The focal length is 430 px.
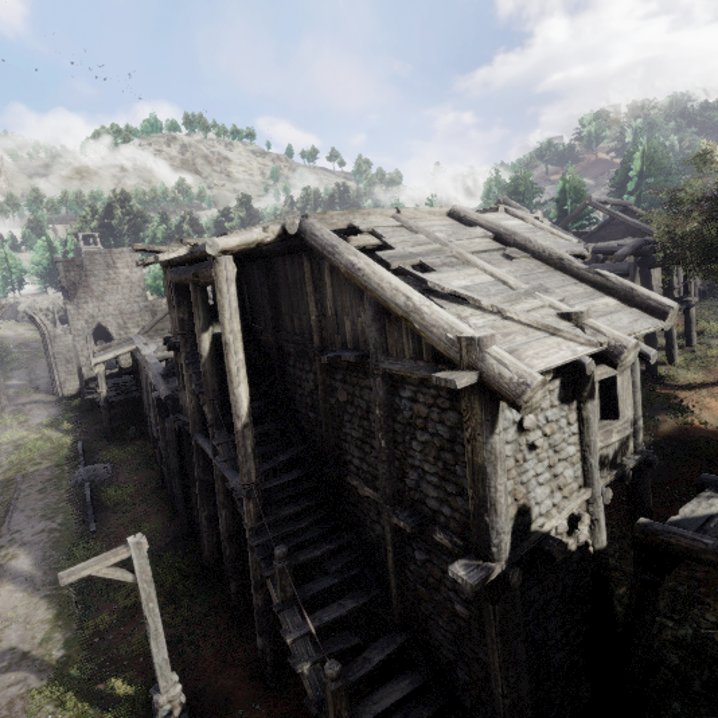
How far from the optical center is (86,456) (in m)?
23.8

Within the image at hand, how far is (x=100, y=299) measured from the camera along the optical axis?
3381 cm

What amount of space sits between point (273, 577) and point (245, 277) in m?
8.72

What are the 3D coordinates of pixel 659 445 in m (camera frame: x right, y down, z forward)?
(10.19, 2.90, 15.22)

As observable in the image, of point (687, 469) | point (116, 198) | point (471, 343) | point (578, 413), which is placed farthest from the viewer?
point (116, 198)

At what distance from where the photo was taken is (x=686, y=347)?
2241cm

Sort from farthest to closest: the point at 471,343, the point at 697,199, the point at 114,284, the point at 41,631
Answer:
1. the point at 114,284
2. the point at 697,199
3. the point at 41,631
4. the point at 471,343

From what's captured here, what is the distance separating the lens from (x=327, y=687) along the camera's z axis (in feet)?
24.7

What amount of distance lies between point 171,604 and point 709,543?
45.7 feet

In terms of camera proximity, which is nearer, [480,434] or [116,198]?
[480,434]

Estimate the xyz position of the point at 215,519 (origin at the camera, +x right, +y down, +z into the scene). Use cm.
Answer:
(-476, 527, 1436)

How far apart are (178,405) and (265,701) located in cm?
952

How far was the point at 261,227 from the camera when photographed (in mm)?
9442

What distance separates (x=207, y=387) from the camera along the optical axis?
11.3m

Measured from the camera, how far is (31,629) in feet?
42.0

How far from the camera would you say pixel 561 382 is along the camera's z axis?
299 inches

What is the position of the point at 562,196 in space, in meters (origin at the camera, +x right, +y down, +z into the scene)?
(18.18, -14.62, 38.55)

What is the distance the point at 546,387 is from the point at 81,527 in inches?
757

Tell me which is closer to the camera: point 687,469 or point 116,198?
point 687,469

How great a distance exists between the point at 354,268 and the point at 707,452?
13545 millimetres

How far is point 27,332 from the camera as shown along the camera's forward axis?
57030mm

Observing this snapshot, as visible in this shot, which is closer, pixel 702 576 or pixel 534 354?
pixel 534 354

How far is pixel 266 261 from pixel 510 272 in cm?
643
